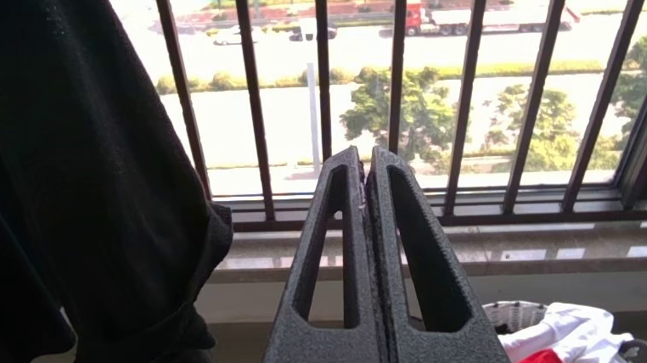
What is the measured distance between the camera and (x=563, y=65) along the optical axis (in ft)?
3.244

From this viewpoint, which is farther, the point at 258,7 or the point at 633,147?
the point at 633,147

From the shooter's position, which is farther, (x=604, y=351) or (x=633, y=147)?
(x=633, y=147)

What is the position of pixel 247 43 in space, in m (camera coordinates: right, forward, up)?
(-0.130, 0.918, 0.230)

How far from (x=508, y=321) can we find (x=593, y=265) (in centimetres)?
27.9

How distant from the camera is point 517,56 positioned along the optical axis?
968mm

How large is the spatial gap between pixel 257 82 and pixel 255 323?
1.947ft

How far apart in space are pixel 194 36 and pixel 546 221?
2.621 feet

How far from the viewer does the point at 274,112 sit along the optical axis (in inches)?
40.91

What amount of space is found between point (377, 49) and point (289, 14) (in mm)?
161

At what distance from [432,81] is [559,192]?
1.376ft

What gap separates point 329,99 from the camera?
1.017m

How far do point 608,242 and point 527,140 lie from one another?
313 millimetres

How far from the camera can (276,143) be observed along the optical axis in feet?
3.580

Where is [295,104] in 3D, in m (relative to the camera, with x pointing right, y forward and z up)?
(-0.057, 1.028, 0.143)

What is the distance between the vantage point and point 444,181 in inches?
45.98

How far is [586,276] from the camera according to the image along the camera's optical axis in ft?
3.832

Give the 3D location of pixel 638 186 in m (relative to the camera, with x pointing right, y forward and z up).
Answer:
(0.648, 1.152, -0.009)

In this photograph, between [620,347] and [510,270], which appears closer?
[620,347]

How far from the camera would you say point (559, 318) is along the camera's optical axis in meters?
0.932

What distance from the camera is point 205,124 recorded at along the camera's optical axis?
3.465 feet
